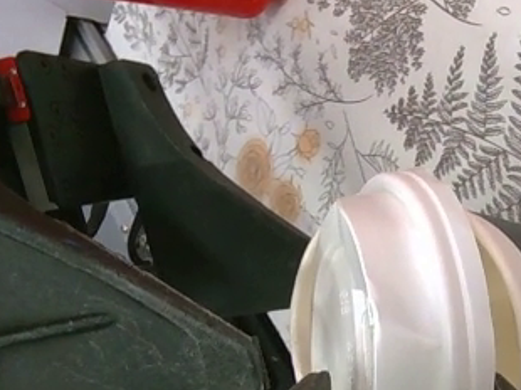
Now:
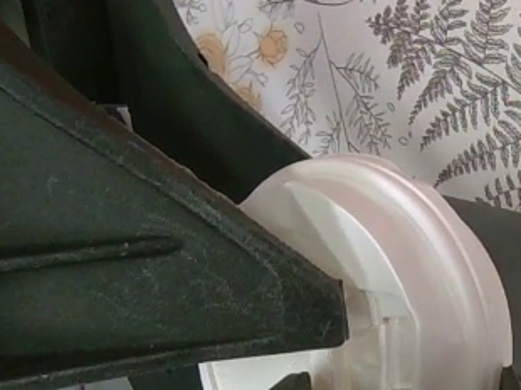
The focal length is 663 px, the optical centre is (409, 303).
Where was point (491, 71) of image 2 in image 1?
[492, 142]
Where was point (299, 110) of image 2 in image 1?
[333, 195]
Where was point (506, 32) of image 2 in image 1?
[502, 107]
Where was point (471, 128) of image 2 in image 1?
[480, 195]
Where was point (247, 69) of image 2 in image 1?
[288, 165]
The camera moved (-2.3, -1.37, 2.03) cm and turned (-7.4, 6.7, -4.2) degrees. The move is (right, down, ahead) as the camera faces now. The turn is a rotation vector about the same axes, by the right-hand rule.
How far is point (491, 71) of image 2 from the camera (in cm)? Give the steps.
Same point in image 1: (492, 142)
Lens distortion: small
Without the rotation = (492, 142) rotated by (7.4, -6.7, 4.2) degrees = (431, 54)
Parallax in x = 431 - 491 = -60 px
Pixels from centre = 431 - 409 = 22 px
Depth = (focal length × move right - pixels from centre × move ahead) / parallax = (663 × (-2.3) - 22 × 2.03) / (-60) = (-1524.9 - 44.66) / (-60) = -1569.56 / (-60) = 26.2 cm
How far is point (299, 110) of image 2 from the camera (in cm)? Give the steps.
Same point in image 1: (333, 195)
Lens distortion: small
Without the rotation = (333, 195) rotated by (7.4, -6.7, 4.2) degrees = (261, 93)
Parallax in x = 261 - 299 = -38 px
Pixels from centre = 261 - 409 = -148 px
Depth = (focal length × move right - pixels from centre × move ahead) / parallax = (663 × (-2.3) - (-148) × 2.03) / (-38) = (-1524.9 - (-300.44)) / (-38) = -1224.46 / (-38) = 32.2 cm
